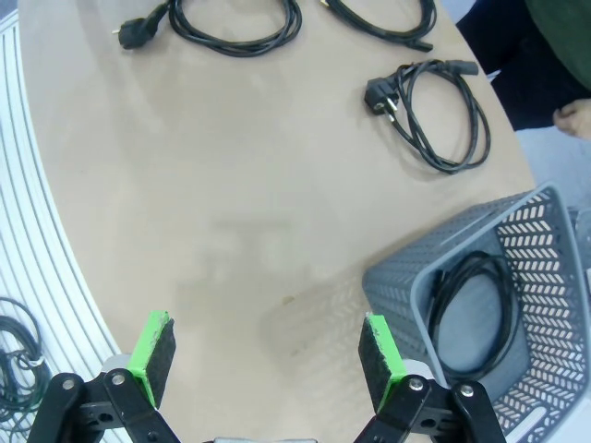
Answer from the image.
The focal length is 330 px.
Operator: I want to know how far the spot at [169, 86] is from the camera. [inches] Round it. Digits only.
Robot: 13
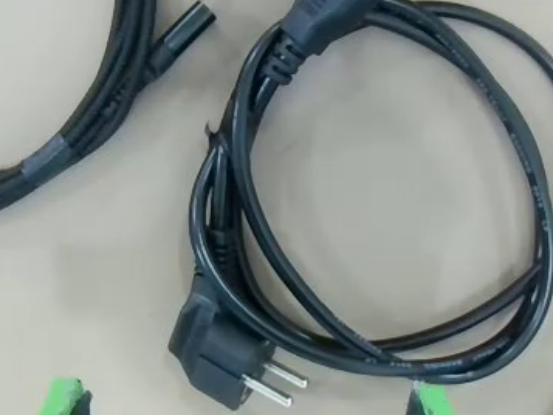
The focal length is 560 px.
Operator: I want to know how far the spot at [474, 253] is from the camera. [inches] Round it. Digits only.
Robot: 9
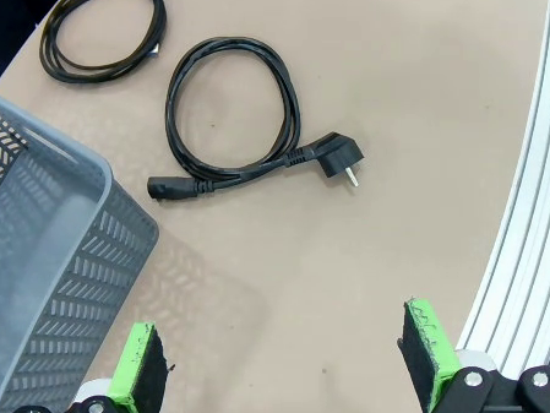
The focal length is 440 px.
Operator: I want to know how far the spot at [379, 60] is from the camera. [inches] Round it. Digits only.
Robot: 17
